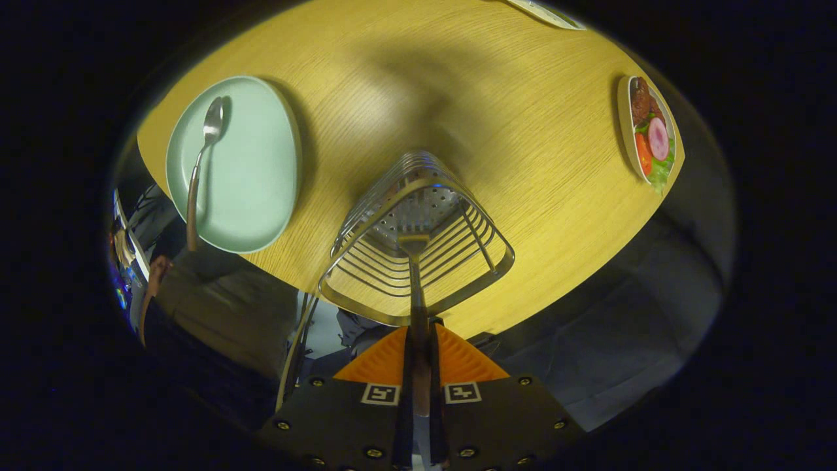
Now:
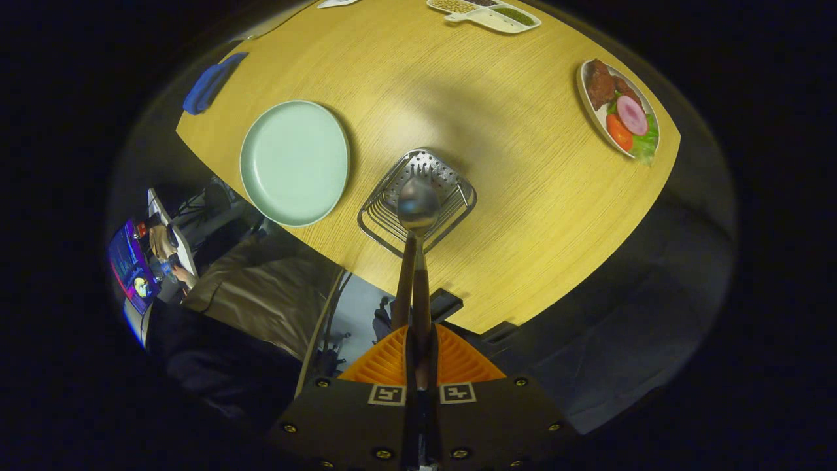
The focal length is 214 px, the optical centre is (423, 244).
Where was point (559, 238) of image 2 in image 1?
[555, 260]
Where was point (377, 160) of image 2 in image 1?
[345, 159]
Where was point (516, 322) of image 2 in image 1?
[495, 331]
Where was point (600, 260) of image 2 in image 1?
[587, 276]
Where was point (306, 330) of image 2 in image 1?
[274, 352]
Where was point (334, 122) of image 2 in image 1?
[279, 103]
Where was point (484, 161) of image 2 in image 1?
[495, 172]
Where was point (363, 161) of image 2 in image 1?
[322, 159]
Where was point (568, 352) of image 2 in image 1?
[539, 348]
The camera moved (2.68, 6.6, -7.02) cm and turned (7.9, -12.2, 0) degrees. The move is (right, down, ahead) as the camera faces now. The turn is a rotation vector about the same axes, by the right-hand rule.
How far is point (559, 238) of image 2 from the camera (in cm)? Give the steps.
Same point in image 1: (555, 260)
Lens distortion: too large to triangulate
Depth ≈ 27.3 cm
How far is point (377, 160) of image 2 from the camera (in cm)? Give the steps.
Same point in image 1: (345, 159)
Lens distortion: too large to triangulate
Depth ≈ 25.1 cm
